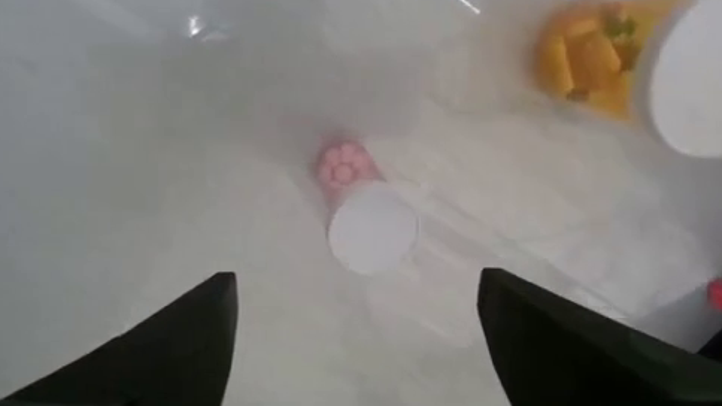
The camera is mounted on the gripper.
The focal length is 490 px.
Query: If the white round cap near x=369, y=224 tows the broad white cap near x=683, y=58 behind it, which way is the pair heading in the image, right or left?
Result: left
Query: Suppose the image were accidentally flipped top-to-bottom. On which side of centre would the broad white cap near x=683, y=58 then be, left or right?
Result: right
